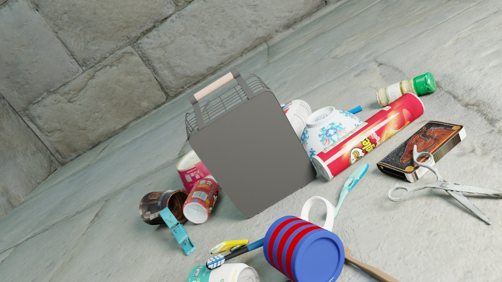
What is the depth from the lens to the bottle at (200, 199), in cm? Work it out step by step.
Opposite edges: (212, 176), (189, 221)
Physical size across the view ≈ 11.4 cm
Apparent size = √((212 - 189)² + (221 - 176)²) = 51 px
Focal length ≈ 360 px
Distance from the camera = focal length × physical size / apparent size = 360 × 11.4 / 51 = 80.5 cm
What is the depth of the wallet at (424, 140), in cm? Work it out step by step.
Opposite edges: (392, 176), (457, 124)
Physical size across the view ≈ 12.9 cm
Apparent size = √((457 - 392)² + (176 - 124)²) = 83 px
Distance from the camera = focal length × physical size / apparent size = 360 × 12.9 / 83 = 56.0 cm
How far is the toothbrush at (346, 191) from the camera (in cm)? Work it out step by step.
Opposite edges: (368, 164), (334, 215)
Physical size across the view ≈ 9.9 cm
Apparent size = √((368 - 334)² + (215 - 164)²) = 61 px
Distance from the camera = focal length × physical size / apparent size = 360 × 9.9 / 61 = 58.4 cm
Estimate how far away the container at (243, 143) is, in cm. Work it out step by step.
Opposite edges: (210, 84), (281, 199)
Physical size across the view ≈ 25.6 cm
Apparent size = √((281 - 210)² + (199 - 84)²) = 135 px
Distance from the camera = focal length × physical size / apparent size = 360 × 25.6 / 135 = 68.3 cm
